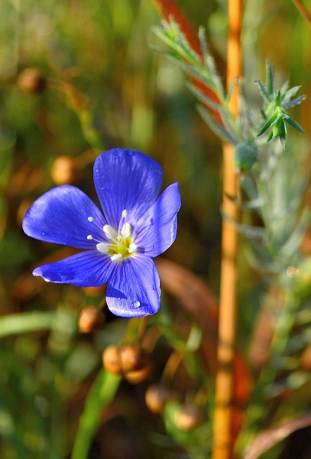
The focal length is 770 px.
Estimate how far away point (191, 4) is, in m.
0.210
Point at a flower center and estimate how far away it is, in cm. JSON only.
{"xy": [117, 240], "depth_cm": 14.6}
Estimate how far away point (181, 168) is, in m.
0.207
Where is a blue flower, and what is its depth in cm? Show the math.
Pixel: (111, 231)
Edges: (109, 308), (120, 149)
Apparent size = √((120 - 109)² + (308 - 149)²) = 159 px
True size ≈ 2.8 cm
Depth = focal length · true size / apparent size = 770 · 2.8 / 159 = 13.6 cm
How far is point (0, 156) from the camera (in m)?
0.195
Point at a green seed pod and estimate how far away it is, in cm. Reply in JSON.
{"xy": [244, 157], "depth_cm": 11.9}
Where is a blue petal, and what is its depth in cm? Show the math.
Pixel: (65, 218)
Edges: (26, 212), (105, 224)
Apparent size = √((105 - 26)² + (224 - 212)²) = 80 px
True size ≈ 1.4 cm
Depth = focal length · true size / apparent size = 770 · 1.4 / 80 = 13.5 cm
